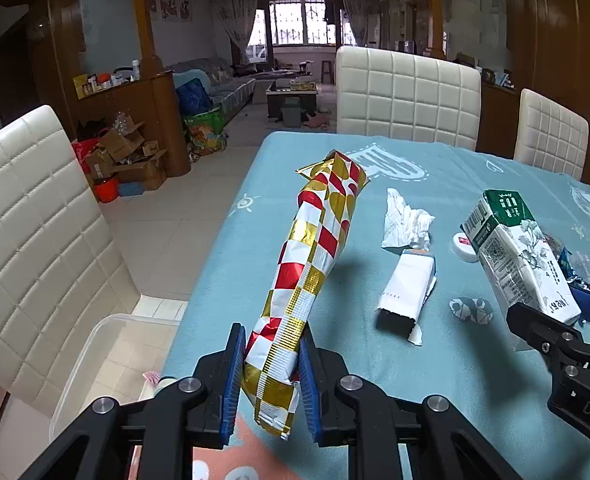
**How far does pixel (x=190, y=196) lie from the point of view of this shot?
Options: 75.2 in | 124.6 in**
75.2 in

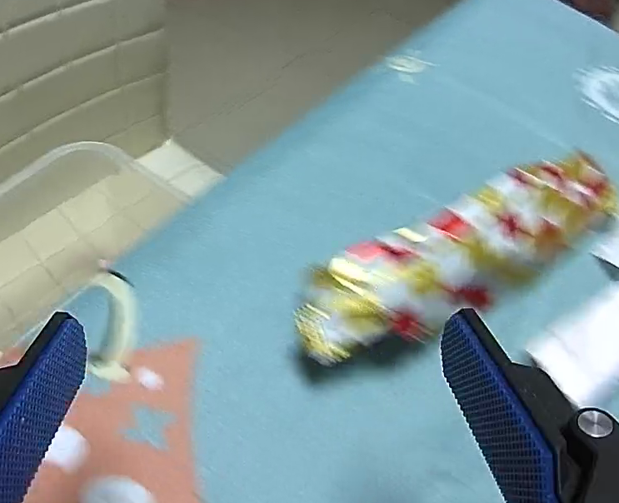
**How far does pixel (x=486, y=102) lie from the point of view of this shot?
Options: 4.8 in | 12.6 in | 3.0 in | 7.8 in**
12.6 in

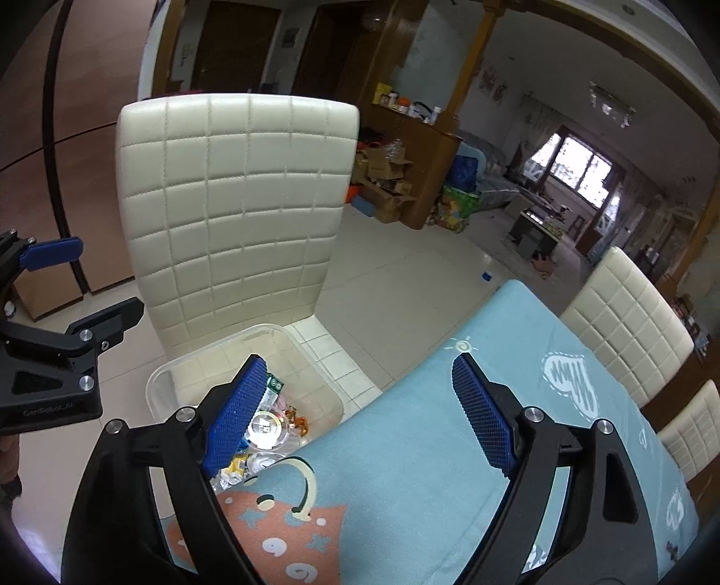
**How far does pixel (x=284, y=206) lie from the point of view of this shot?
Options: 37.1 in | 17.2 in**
17.2 in

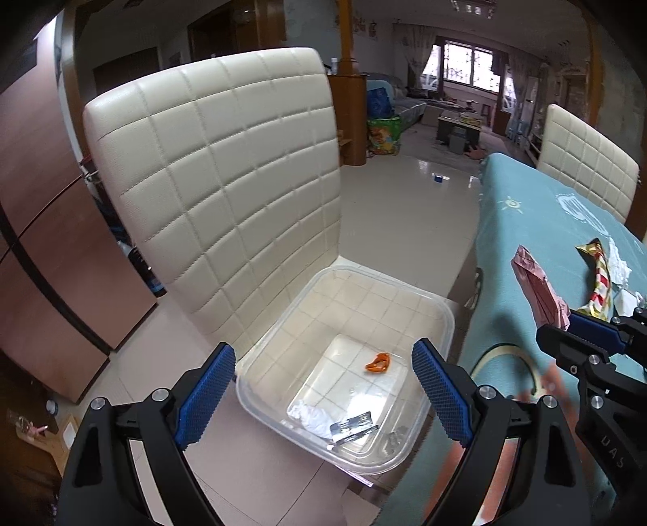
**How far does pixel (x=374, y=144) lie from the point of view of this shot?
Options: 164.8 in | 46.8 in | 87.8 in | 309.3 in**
87.8 in

